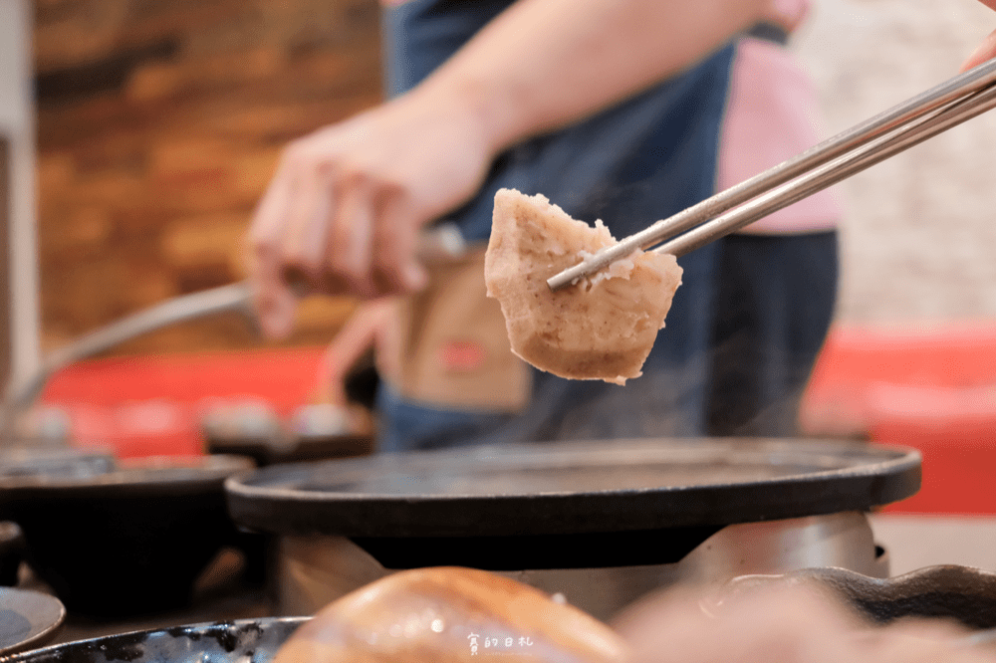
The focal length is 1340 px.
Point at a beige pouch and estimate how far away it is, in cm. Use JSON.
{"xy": [456, 344], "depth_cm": 95.7}
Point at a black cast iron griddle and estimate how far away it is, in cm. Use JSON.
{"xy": [569, 498], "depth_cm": 52.5}
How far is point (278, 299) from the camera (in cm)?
89.0
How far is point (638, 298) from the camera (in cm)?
54.2
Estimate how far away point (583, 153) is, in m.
0.923
